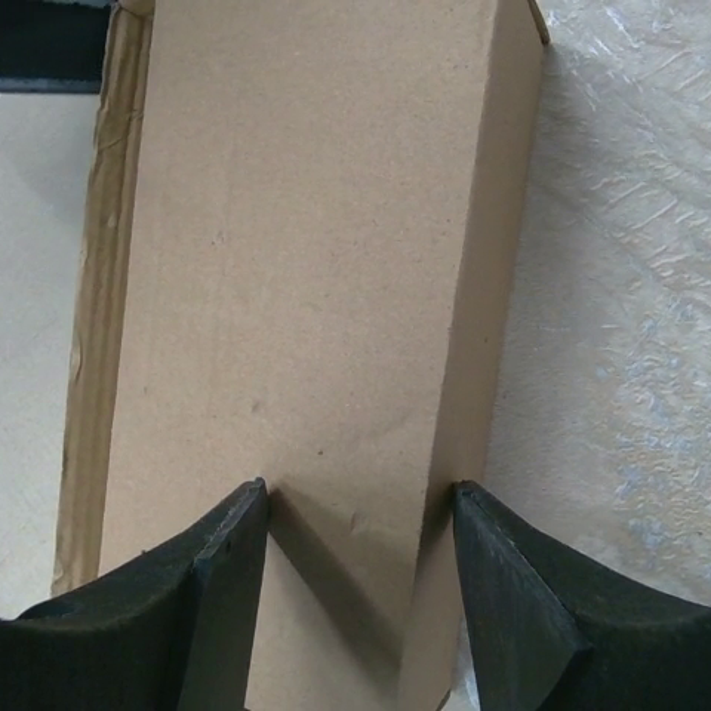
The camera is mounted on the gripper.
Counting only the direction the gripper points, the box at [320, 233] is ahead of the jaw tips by 3.5 cm.
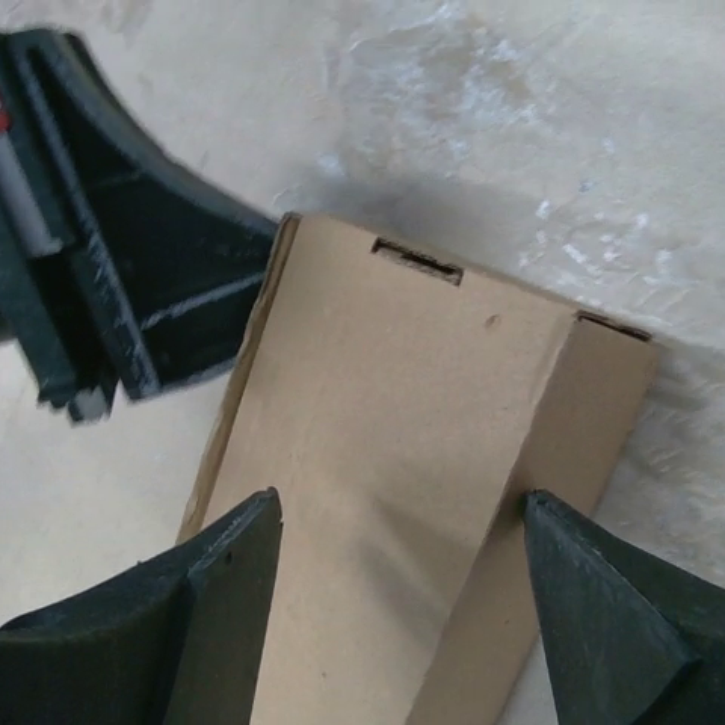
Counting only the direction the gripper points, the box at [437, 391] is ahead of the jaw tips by 1.9 cm.
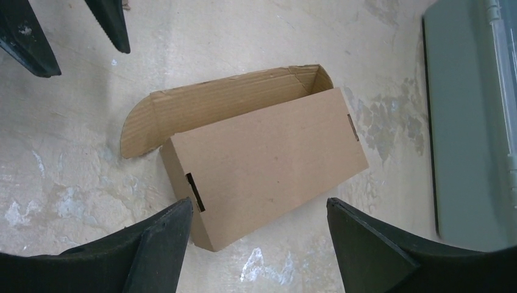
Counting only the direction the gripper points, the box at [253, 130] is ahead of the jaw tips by 8.3 cm.
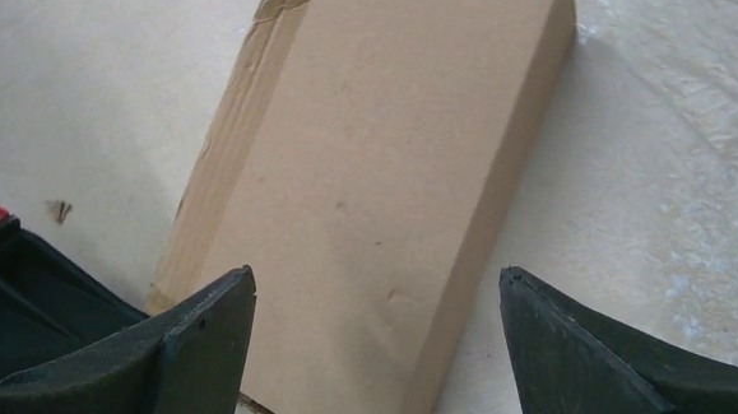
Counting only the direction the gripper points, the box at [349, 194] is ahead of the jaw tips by 4.2 cm.
